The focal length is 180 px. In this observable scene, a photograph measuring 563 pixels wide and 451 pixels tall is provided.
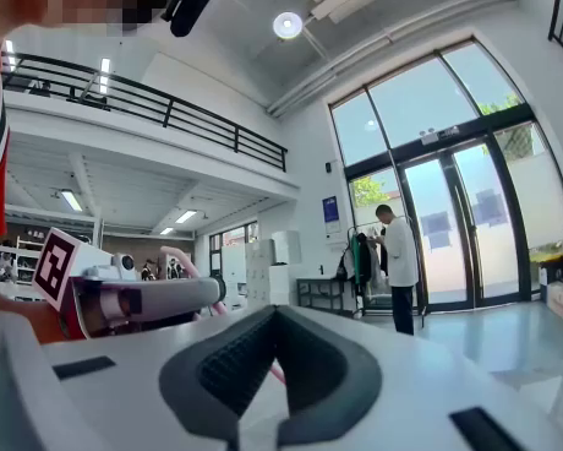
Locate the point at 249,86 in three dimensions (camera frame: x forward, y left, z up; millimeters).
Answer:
(3059, 649, 2749)

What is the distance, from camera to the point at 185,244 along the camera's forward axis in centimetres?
558.2

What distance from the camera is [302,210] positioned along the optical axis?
315.2 cm

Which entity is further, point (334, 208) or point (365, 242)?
point (334, 208)

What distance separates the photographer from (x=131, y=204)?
3.07m

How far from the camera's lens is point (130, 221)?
13.305ft

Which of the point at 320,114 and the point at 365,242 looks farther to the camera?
the point at 320,114

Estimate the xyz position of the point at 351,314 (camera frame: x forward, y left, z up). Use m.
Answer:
(2.424, -0.994, -1.273)

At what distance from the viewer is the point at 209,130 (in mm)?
2391

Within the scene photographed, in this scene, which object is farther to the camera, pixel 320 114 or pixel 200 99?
pixel 320 114

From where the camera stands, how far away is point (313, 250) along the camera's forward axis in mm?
2944

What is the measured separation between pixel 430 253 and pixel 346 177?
1655 millimetres

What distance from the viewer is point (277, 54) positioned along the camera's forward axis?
285.3 centimetres

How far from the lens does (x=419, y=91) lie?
204.8cm

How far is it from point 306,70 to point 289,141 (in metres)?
1.66

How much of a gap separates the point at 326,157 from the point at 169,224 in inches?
153.59

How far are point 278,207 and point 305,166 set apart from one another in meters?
0.95

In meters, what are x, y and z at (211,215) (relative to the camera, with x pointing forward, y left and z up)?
(4.315, 1.713, 0.240)

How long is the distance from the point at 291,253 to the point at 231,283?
206.8 cm

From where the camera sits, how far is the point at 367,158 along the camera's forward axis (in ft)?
8.53

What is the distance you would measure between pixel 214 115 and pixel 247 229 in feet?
8.69
